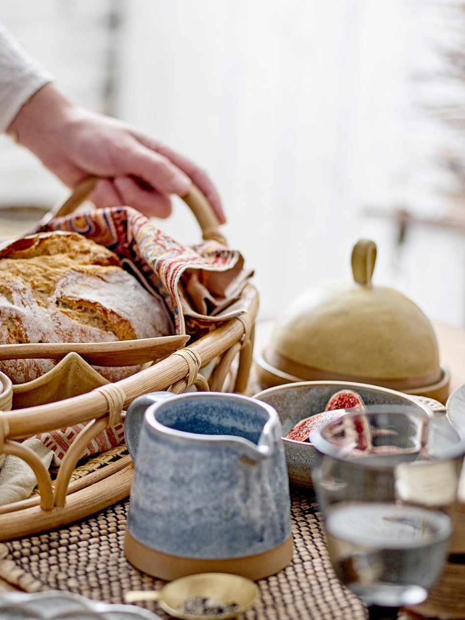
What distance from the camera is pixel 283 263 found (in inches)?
131

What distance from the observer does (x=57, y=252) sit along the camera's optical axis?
1.17m

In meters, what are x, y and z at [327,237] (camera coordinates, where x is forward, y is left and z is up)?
(3.24, -0.31, 0.24)

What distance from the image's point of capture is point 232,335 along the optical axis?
1054 mm

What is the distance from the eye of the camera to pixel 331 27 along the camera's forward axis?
3106 millimetres

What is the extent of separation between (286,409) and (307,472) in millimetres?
137

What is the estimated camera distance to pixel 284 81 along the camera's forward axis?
10.7ft

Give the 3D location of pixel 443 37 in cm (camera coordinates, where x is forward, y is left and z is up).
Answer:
(289, -61, 80)

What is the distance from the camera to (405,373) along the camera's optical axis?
117cm

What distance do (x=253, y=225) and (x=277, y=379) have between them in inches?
87.5

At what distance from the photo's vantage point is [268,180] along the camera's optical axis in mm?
3353

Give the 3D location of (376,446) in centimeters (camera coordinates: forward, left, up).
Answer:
(68, -10, -9)

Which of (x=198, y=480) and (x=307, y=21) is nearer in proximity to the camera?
(x=198, y=480)

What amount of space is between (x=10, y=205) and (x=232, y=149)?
2.68ft

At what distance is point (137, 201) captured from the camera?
1.37 m

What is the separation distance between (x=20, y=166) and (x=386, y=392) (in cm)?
272

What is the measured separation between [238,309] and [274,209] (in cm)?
226

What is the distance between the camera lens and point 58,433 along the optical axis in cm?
93

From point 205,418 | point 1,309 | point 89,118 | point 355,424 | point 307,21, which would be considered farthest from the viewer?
point 307,21

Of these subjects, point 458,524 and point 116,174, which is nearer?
point 458,524

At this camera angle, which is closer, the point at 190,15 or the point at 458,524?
the point at 458,524

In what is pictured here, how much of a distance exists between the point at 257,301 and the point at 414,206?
192 centimetres

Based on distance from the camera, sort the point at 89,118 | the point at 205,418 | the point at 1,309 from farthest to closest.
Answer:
the point at 89,118 → the point at 1,309 → the point at 205,418
